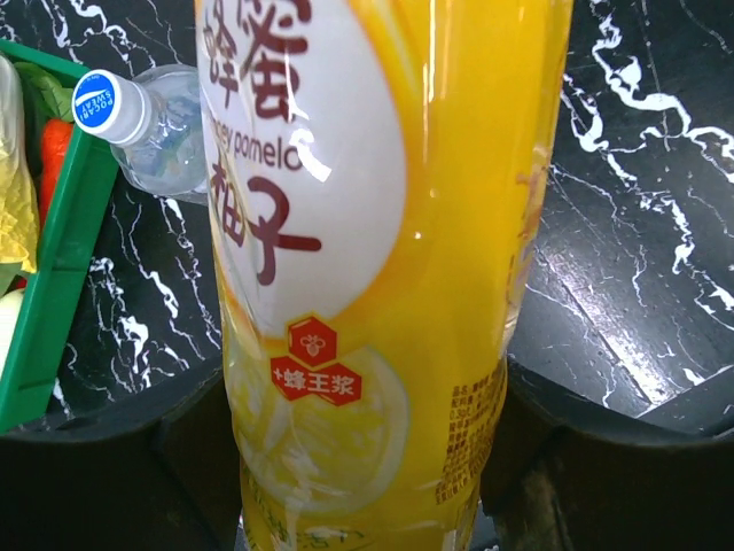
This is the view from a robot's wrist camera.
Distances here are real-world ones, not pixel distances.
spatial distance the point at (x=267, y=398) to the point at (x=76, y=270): 46.0 cm
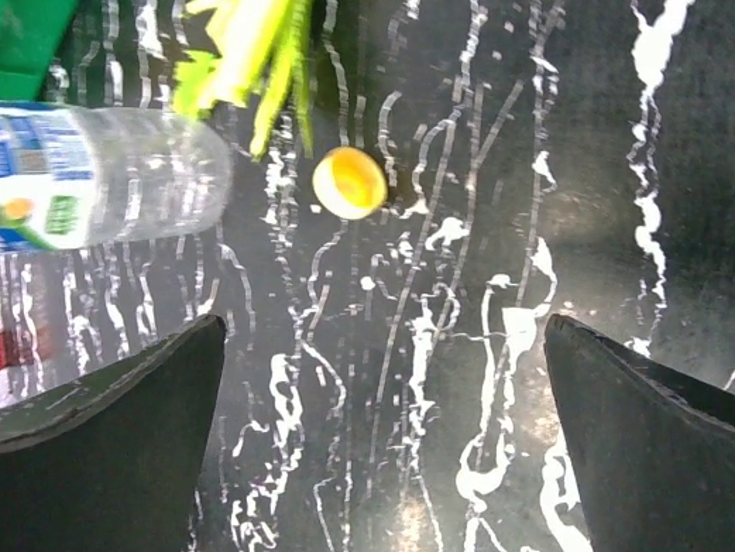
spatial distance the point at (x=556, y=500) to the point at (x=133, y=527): 16.9 cm
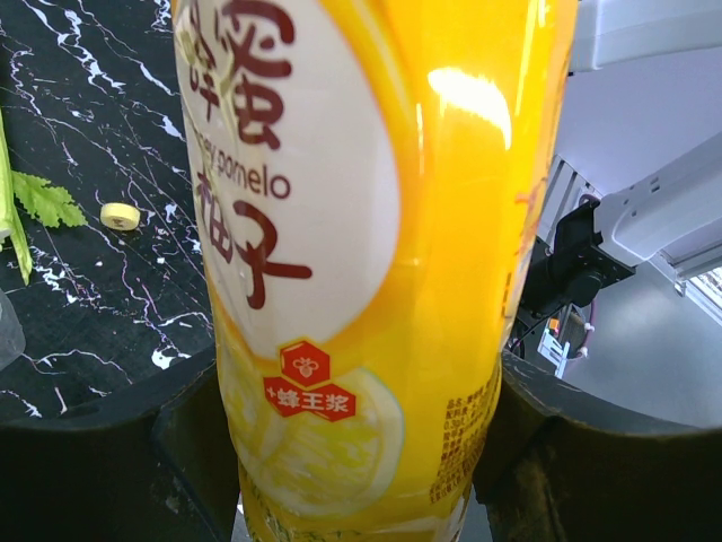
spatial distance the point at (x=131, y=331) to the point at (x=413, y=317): 36.3 cm
